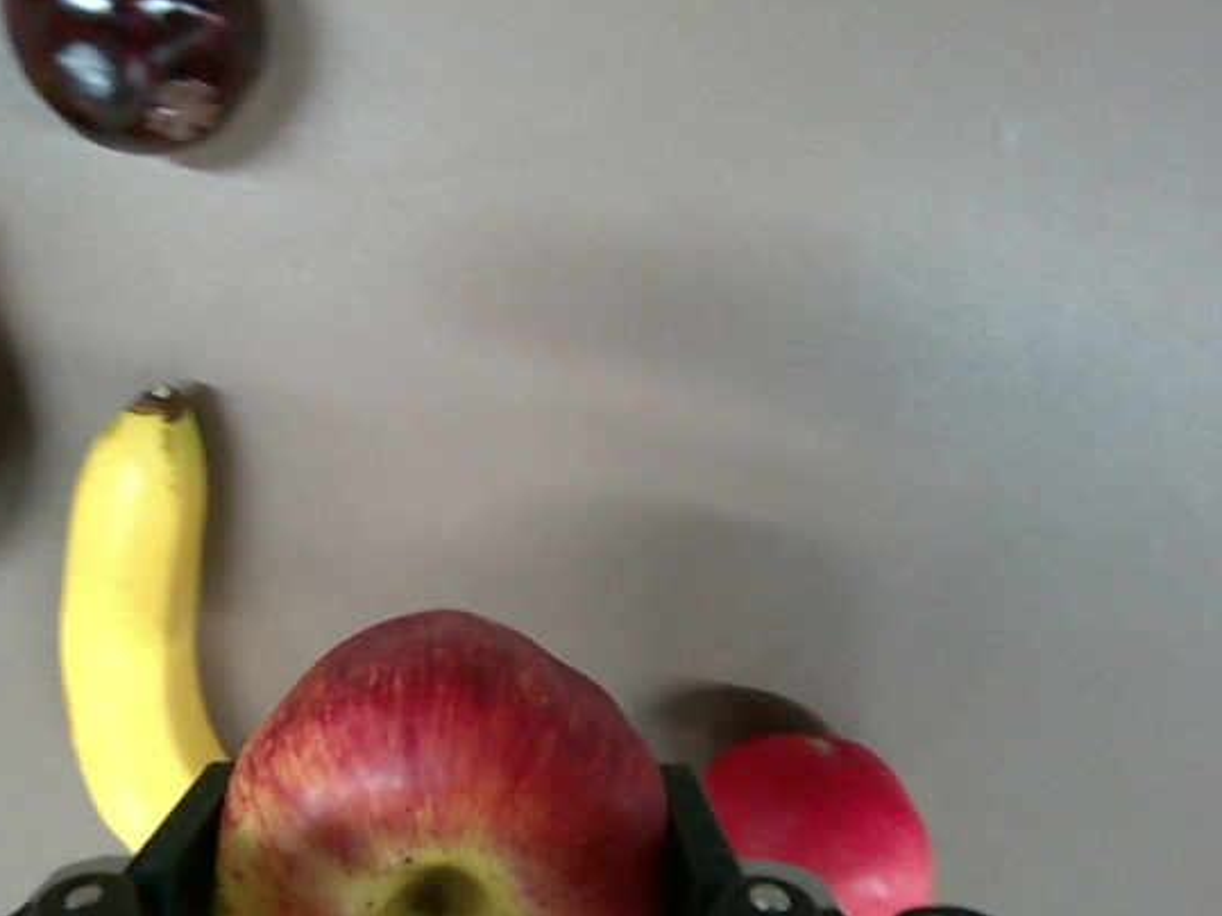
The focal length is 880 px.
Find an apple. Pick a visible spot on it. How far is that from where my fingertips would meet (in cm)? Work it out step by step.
Where the fingertips would meet: pixel (448, 827), depth ≈ 16.4 cm
Apple: pixel (443, 830), depth ≈ 12.3 cm
Forward = object depth - fingertip depth = 12.3 - 16.4 = -4.1 cm
Right of the fingertips ≈ 0.2 cm
Down from the fingertips ≈ -1.5 cm
Distance = sqrt(forward^2 + right^2 + down^2) = sqrt((-4.1)^2 + 0.2^2 + (-1.5)^2) = 4.4 cm
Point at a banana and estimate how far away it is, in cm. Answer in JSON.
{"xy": [141, 728], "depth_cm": 27.2}
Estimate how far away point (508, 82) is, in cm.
24.7
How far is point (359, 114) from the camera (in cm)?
25.0
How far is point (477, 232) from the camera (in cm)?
25.9
